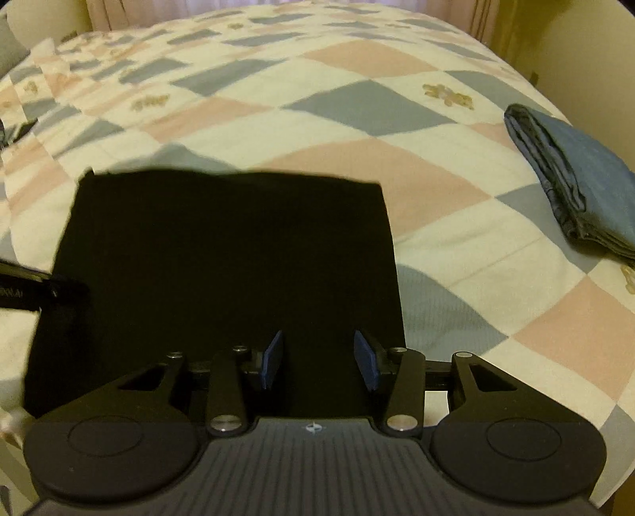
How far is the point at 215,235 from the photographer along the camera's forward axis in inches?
6.79

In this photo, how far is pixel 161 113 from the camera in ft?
1.16

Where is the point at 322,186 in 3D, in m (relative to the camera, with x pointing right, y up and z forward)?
(0.007, 0.056, 0.186)

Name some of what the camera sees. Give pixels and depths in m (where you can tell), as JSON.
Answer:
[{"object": "black garment", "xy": [230, 258], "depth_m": 0.167}, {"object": "folded blue garment", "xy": [587, 190]}, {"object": "checked quilt", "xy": [456, 278], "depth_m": 0.214}]

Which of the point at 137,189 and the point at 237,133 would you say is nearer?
the point at 137,189

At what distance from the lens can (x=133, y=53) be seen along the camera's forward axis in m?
0.60

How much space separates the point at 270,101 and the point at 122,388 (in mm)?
377

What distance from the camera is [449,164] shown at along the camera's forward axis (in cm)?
27.8

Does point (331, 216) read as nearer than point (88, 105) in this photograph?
Yes

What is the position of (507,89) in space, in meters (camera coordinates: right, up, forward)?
(0.356, 0.334, 0.375)

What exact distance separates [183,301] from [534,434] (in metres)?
0.16

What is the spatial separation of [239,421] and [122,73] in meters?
0.85

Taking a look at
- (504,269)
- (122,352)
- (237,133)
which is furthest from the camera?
(237,133)

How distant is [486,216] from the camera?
245 millimetres

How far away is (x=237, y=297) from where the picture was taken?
158 millimetres

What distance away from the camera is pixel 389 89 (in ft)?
1.13

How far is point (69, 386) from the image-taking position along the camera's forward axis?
0.13 metres

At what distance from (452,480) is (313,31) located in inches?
31.74
